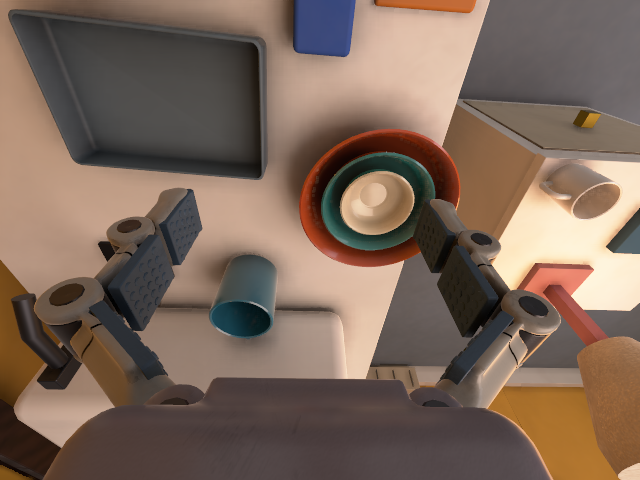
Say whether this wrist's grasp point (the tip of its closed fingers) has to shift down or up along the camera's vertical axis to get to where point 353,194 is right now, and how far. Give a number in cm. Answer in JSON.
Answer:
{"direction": "up", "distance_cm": 4.2}

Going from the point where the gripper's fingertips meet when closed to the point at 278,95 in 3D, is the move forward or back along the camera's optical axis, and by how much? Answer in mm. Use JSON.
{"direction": "forward", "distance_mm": 161}

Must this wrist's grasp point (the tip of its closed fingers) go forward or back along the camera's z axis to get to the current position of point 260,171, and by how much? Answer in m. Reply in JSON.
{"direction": "forward", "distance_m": 0.190}

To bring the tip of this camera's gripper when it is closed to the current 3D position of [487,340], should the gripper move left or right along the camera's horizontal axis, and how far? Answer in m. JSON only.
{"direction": "right", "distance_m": 0.049}

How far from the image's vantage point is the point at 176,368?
0.411 metres

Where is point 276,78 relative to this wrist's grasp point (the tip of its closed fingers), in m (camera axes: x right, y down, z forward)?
(-0.039, -0.151, 0.151)

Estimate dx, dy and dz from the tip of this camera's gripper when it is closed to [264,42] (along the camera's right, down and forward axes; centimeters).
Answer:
(-4.6, -16.9, 12.4)

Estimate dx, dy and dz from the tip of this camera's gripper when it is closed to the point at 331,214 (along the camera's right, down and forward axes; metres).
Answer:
(0.019, -0.018, 0.214)

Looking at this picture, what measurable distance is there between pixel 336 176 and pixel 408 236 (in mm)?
124

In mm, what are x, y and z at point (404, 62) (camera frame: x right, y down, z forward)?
(84, -176, 283)

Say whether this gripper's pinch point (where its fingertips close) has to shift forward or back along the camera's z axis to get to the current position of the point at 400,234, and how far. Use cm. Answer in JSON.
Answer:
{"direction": "forward", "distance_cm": 22.5}

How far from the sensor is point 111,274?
0.089m

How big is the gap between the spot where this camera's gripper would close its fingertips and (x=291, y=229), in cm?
27.1

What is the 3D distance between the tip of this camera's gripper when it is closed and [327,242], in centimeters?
23.3

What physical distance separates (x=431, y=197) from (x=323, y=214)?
0.124 meters

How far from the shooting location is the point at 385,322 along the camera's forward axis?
1.967 meters

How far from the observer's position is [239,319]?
43.1 cm

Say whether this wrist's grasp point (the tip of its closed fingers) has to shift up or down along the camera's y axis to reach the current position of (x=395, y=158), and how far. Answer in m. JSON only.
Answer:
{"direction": "up", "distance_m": 0.077}

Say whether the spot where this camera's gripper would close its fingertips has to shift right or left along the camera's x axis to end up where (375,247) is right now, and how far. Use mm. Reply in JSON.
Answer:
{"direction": "right", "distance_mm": 76}

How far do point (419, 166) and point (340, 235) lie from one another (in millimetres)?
122
